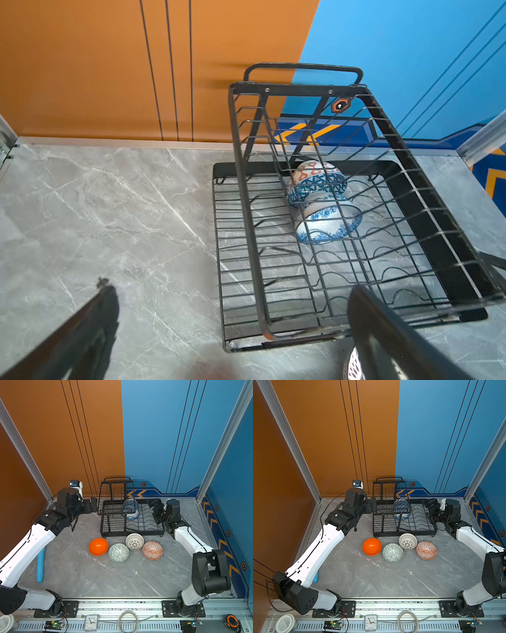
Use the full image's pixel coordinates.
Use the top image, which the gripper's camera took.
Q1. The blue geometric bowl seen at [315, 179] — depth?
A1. 41.7 cm.

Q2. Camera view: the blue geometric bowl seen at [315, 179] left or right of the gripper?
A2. Right.

